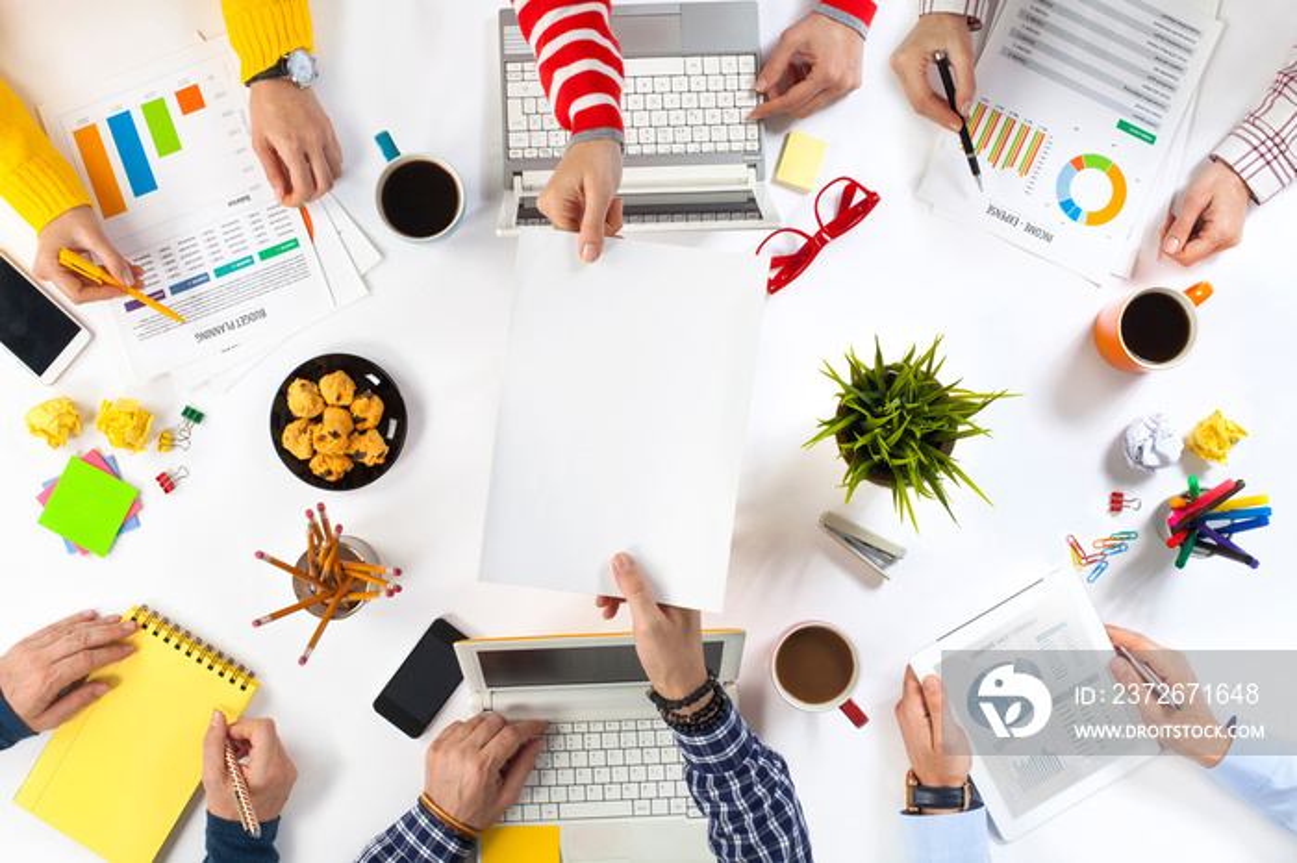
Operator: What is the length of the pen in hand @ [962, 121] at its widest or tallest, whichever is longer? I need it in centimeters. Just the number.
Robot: 14.7
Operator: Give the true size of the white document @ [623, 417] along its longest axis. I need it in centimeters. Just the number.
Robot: 29.7
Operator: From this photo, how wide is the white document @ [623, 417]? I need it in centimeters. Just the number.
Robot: 20.5
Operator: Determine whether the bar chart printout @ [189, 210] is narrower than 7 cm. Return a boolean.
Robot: false
